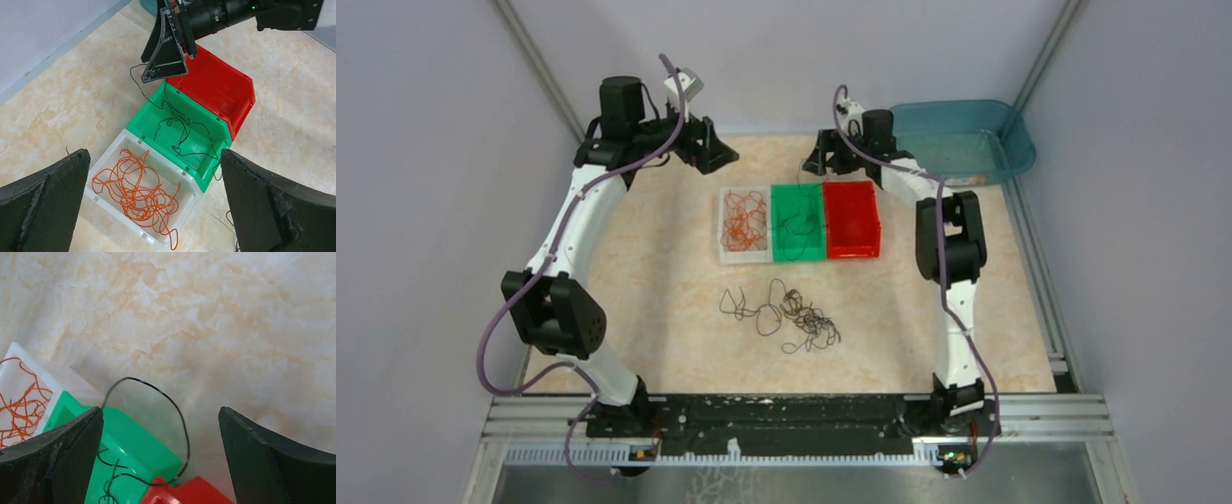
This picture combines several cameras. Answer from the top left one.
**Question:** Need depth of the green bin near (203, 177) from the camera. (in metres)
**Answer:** 0.410m

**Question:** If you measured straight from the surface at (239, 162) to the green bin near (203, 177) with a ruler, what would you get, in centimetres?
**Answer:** 29.5cm

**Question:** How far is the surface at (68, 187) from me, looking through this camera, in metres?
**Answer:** 0.112m

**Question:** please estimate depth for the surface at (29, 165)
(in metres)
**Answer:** 0.398m

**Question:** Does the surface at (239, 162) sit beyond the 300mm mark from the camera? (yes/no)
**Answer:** no

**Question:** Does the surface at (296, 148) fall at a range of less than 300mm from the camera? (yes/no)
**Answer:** no

